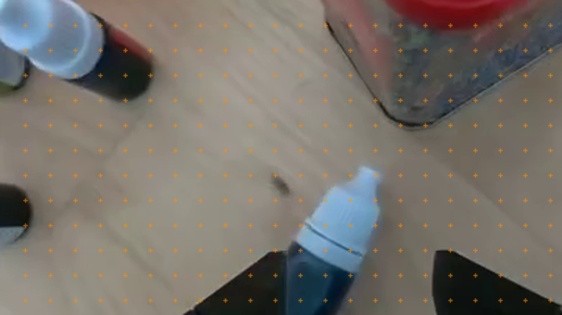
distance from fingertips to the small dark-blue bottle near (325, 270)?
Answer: 1.0cm
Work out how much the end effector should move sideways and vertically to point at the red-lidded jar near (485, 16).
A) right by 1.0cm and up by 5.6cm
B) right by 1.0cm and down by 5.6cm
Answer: A
